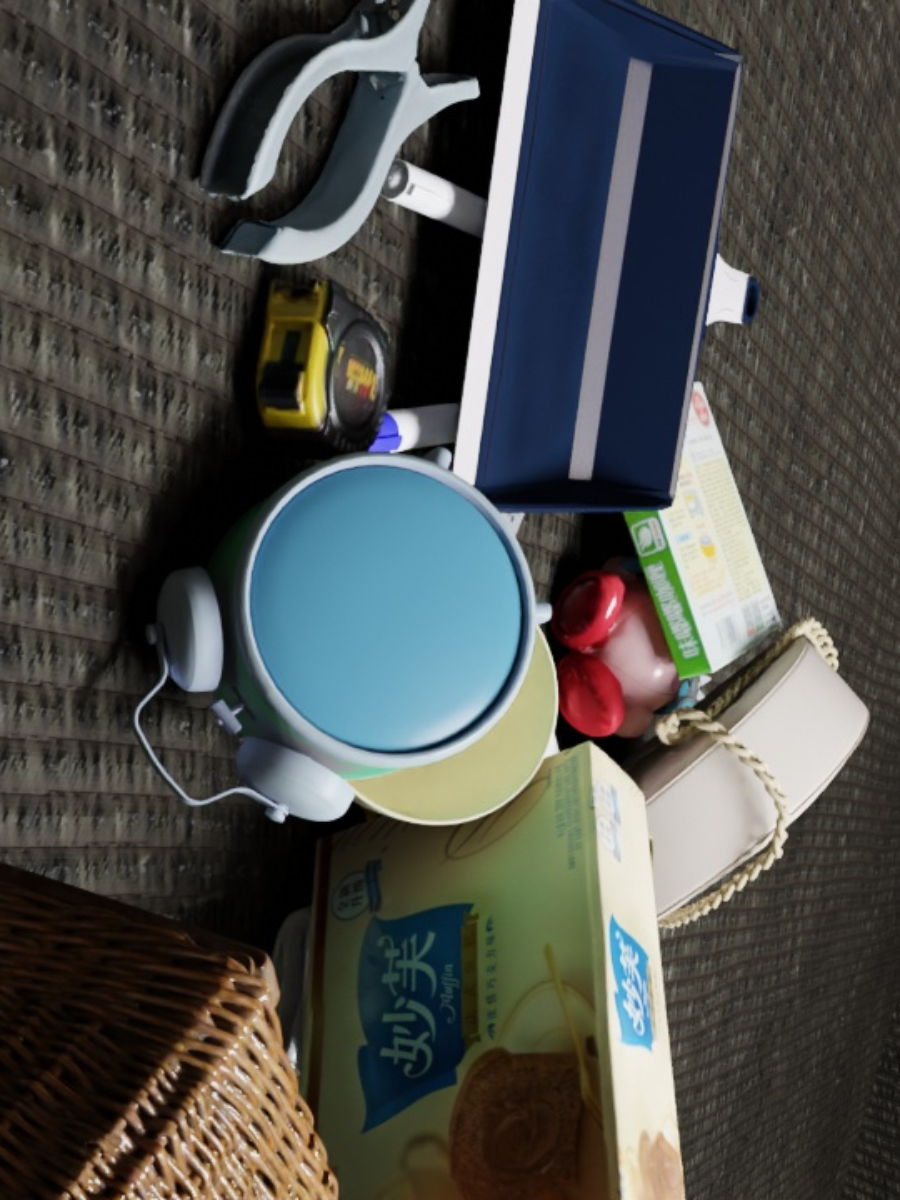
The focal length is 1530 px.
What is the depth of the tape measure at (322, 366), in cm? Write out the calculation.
Edges: (329, 280), (331, 448)
True span ≈ 6.6 cm
Apparent span = sqrt((331 - 329)^2 + (448 - 280)^2) = 168 px
Depth = focal length * true span / apparent span = 1530 * 6.6 / 168 = 60.1 cm
